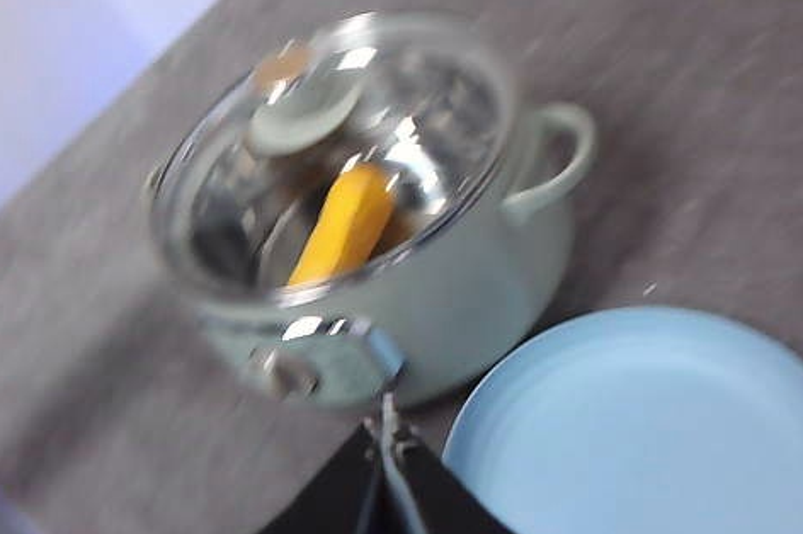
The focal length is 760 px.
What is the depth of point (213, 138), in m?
0.505
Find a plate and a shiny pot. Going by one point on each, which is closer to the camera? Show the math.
Plate: at (660, 448), depth: about 40.3 cm
Shiny pot: at (398, 90), depth: about 50.7 cm
Compare the depths: 40.3 < 50.7
Answer: plate
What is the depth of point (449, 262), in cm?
38.9
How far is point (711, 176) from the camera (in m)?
0.509
